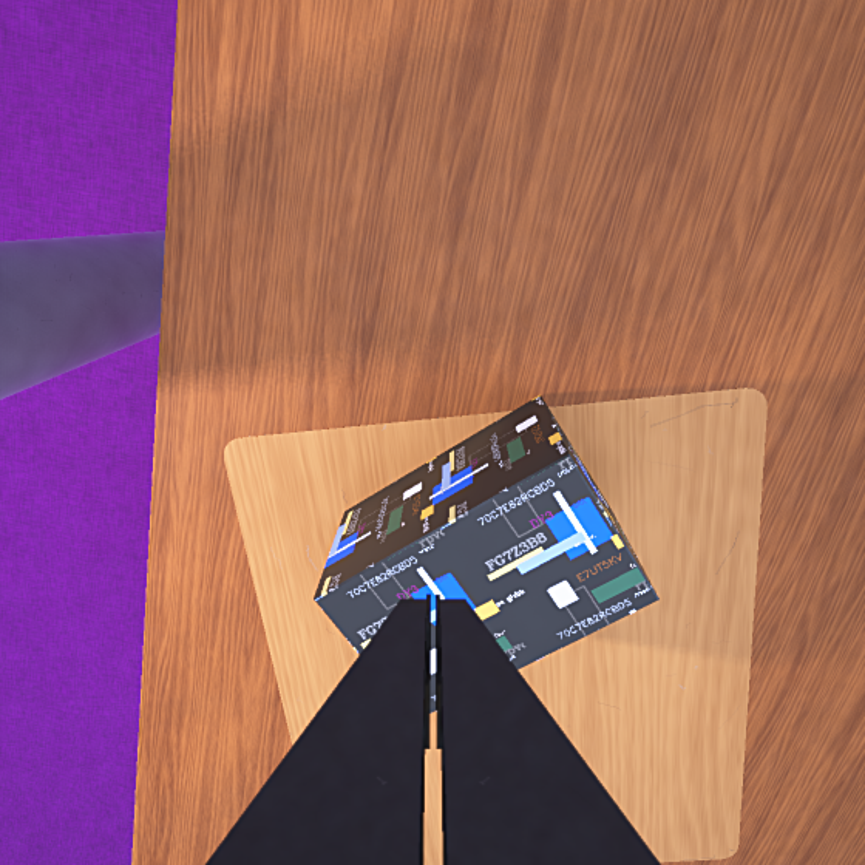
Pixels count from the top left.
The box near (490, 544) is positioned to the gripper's right.
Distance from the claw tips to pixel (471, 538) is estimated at 12.9cm.
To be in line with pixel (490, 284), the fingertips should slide 2.6cm right.
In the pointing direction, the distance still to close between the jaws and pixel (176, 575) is 20.7cm.
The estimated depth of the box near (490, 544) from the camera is 23.8cm.
